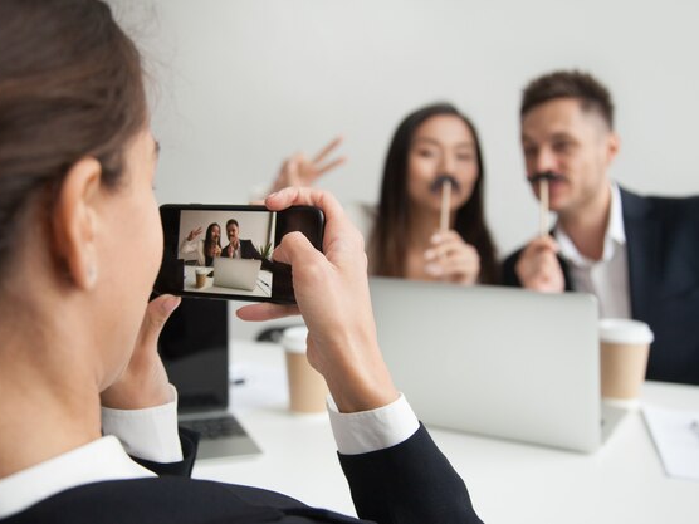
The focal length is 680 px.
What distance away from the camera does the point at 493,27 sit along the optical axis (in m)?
2.38

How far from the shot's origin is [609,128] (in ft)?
7.30

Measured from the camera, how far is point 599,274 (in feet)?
6.98

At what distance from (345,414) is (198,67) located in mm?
2604

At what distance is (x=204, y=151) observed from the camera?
2922 millimetres

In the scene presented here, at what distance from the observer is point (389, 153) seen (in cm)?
252

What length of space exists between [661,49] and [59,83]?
2.22 m

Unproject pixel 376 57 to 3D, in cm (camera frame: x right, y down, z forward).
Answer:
(10, -78, 258)

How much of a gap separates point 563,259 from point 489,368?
1.23 metres

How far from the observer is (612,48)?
7.34ft

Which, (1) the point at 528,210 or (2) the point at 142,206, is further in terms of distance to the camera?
(1) the point at 528,210

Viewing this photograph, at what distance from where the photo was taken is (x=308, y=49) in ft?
8.87

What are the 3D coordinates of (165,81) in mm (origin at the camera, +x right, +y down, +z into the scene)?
(-174, -171, 635)

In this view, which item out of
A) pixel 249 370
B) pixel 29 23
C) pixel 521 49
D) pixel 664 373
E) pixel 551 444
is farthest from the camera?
pixel 521 49

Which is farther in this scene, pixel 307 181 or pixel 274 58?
pixel 274 58

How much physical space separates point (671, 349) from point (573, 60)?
995 millimetres

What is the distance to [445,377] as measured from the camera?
107 centimetres

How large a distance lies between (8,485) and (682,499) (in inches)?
29.8

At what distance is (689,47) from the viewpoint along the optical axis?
216 cm

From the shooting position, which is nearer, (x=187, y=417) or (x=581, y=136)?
(x=187, y=417)

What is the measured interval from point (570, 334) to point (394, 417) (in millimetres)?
483

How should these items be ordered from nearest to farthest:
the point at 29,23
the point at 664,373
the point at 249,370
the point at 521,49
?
1. the point at 29,23
2. the point at 249,370
3. the point at 664,373
4. the point at 521,49

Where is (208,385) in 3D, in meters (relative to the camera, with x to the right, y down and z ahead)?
(-0.24, 0.21, 1.13)
